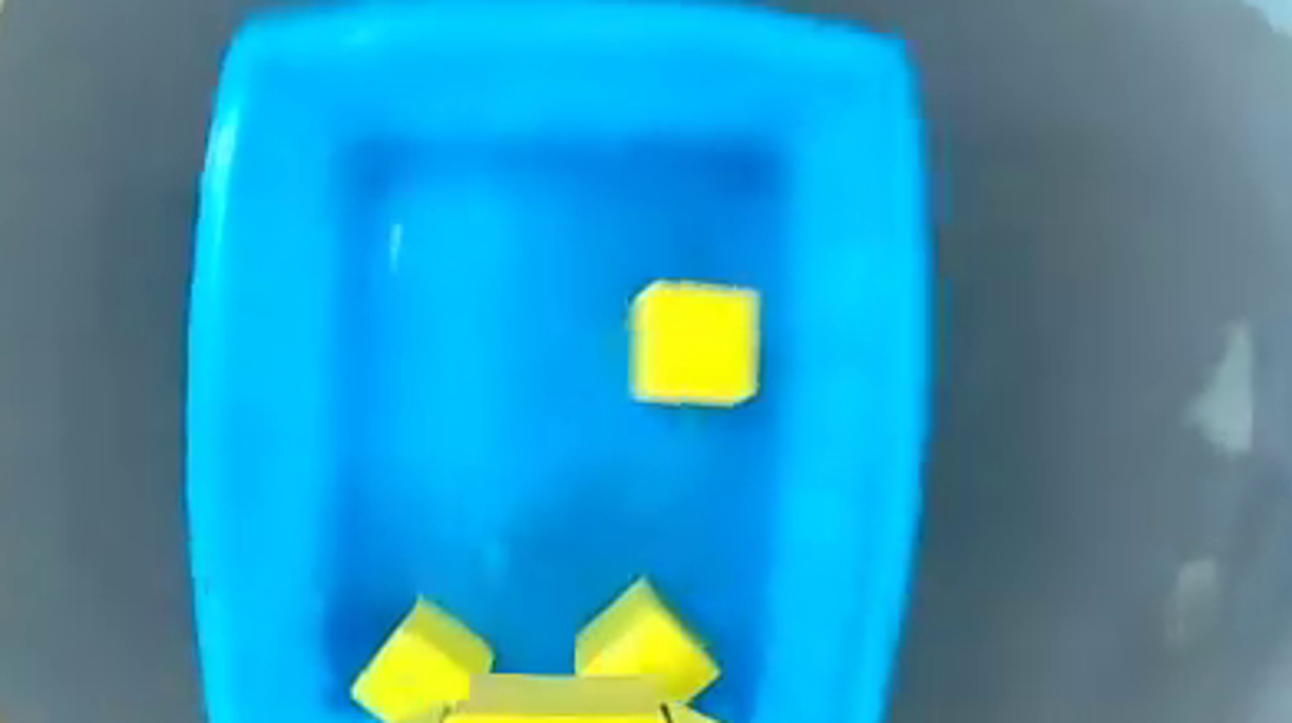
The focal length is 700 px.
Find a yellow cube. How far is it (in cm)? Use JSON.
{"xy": [695, 328], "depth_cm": 17.5}
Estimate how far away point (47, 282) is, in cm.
21.5
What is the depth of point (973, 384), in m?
0.215
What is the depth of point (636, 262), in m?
0.210
